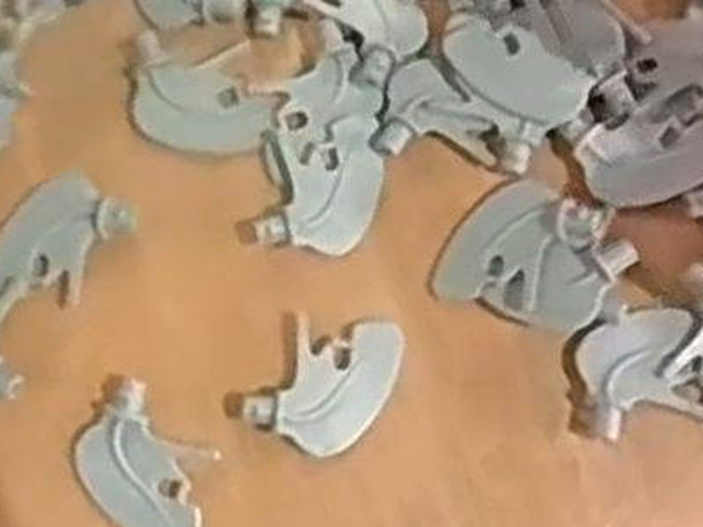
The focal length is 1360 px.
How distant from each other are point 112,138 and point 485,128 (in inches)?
4.40

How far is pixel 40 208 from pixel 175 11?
0.238 ft

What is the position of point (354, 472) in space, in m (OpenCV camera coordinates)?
(0.001, 0.059, 0.389)

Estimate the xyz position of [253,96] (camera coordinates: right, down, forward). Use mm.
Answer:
(-29, -50, 409)

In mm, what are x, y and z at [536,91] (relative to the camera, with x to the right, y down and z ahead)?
(55, -51, 402)

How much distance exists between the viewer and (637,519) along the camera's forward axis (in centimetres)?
38.9

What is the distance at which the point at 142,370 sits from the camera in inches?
15.55

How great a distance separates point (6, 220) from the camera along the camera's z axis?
40.1cm

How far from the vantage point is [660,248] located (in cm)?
40.3

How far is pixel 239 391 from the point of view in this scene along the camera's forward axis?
1.289ft

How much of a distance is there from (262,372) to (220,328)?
1.8cm

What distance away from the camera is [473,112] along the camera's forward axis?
406 millimetres

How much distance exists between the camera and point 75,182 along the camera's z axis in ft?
1.32

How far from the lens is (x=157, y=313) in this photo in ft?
1.31

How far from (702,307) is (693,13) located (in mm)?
91

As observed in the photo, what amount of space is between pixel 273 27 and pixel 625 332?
0.455 ft

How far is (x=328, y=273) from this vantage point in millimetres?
400

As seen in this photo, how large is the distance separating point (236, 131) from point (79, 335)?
2.99 inches
